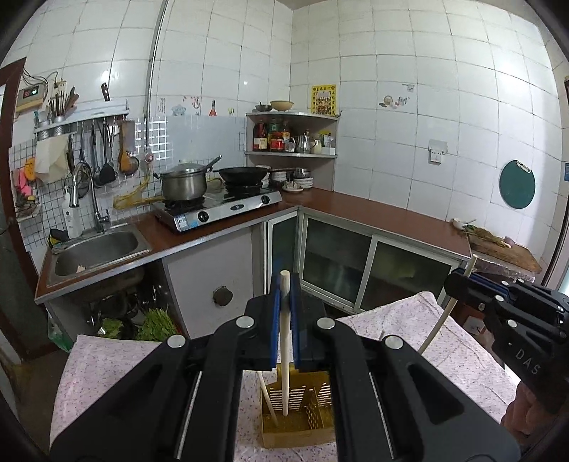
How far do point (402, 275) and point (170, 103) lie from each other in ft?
5.866

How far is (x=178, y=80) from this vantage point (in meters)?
1.077

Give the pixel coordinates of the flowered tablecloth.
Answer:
(106,373)

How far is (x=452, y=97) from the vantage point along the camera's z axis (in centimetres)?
101.3

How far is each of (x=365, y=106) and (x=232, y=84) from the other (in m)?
1.058

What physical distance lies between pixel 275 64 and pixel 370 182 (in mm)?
1389

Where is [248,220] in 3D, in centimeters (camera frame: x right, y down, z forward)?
(-18.8, -3.3, 114.7)

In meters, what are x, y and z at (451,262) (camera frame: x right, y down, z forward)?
(0.857, 0.184, 0.879)

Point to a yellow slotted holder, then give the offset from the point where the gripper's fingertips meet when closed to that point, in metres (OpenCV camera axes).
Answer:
(302, 412), offset (0.031, 0.282, 0.143)

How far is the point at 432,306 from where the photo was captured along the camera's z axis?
21.24 inches

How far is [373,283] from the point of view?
1.264 meters

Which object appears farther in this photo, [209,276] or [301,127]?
[301,127]

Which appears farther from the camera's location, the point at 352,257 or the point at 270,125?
the point at 270,125

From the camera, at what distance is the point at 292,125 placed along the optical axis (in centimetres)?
179.0

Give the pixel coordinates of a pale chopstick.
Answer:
(284,355)

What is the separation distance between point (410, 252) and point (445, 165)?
761 mm

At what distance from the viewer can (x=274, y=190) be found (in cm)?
141.4

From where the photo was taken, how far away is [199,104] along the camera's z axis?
4.169 ft

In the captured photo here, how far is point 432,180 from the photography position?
1.321m

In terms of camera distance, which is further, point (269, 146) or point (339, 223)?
point (269, 146)
